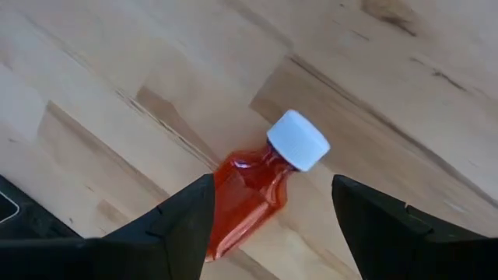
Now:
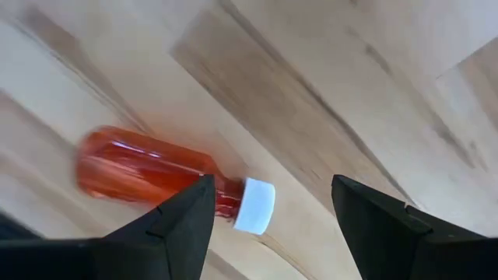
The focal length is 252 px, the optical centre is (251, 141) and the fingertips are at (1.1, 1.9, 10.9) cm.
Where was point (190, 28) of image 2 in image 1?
[265, 84]
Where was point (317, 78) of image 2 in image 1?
[386, 107]
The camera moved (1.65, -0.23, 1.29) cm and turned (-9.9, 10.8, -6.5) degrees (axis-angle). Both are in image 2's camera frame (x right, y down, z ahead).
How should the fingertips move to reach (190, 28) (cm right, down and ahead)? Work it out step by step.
Match in image 1: (265, 84)
Lens distortion: small
Corrected for the turn = (265, 84) rotated by (9.9, -10.8, 6.5) degrees = (226, 35)
Parallax in x = 226 − 190 = 36 px
Pixels from centre = 226 − 251 = -25 px
Depth = (focal length × move right − pixels from centre × move ahead) ÷ parallax = (252 × 1.65 − (-25) × 1.29) ÷ 36 = (415.8 − (-32.25)) ÷ 36 = 448.05 ÷ 36 = 12.4 cm
Right of the camera = (x − centre x) × depth ÷ focal length = (190 − 251) × 12.4 ÷ 252 = -3.0 cm
Down from the camera = (y − centre y) × depth ÷ focal length = (28 − 141) × 12.4 ÷ 252 = -5.6 cm
Offset = (right, down, depth) − fingertips = (-3.0, -5.6, 12.4) − (1.1, 1.9, 10.9) = (-4.1, -7.5, 1.5) cm
Between the fingers? no
